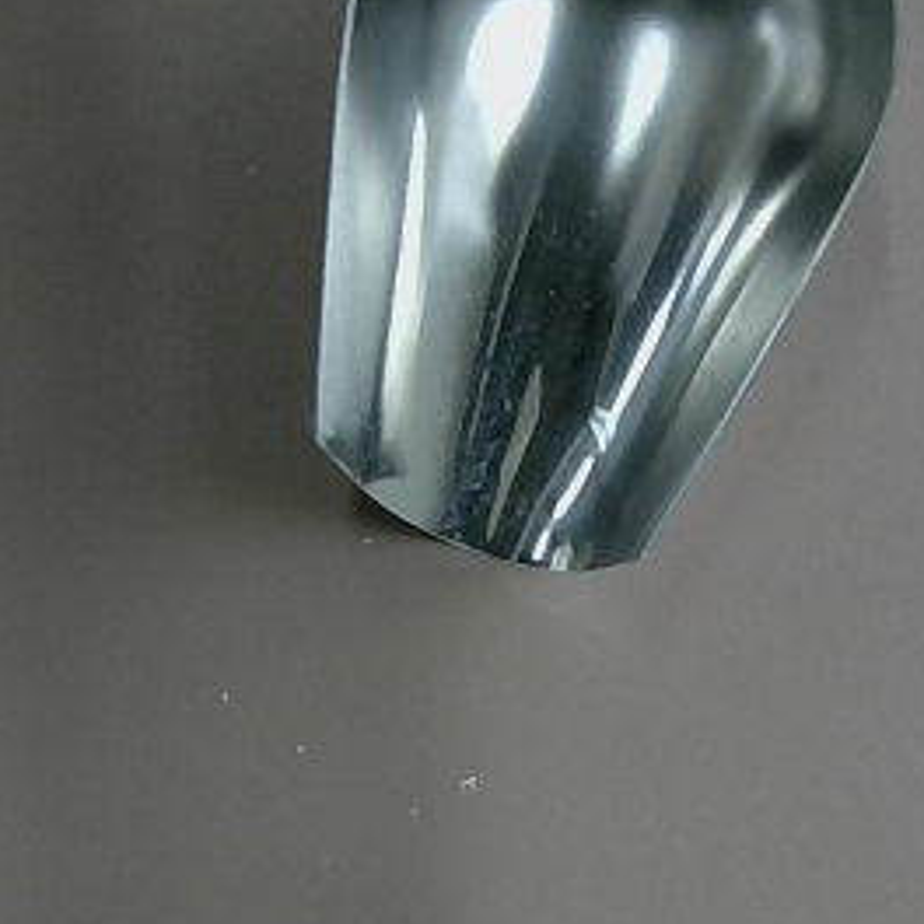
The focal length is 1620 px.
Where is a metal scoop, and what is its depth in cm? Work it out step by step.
Position in the image: (617, 54)
Endpoints: (338, 112), (845, 196)
Size in the image = sqrt((845 - 338)**2 + (196 - 112)**2) = 514 px
Real size ~ 9.3 cm
Distance = focal length * real size / size in the image = 1620 * 9.3 / 514 = 29.3 cm
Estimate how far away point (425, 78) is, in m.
0.296
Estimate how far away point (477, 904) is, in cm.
33.3
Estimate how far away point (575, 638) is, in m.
0.329
